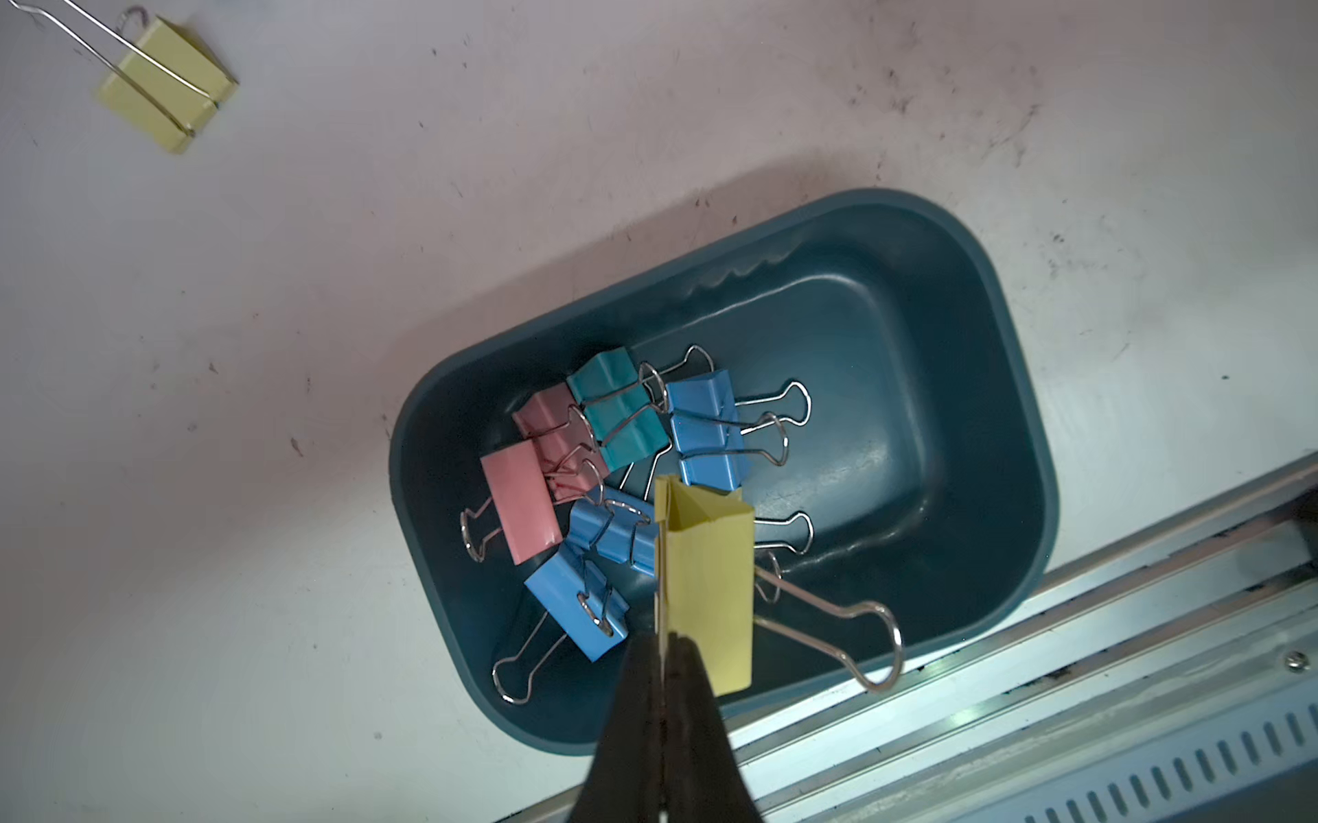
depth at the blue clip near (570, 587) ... 21.7 cm.
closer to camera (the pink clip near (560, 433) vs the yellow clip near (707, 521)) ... The yellow clip.
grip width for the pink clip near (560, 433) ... 2.8 cm.
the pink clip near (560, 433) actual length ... 5.0 cm.
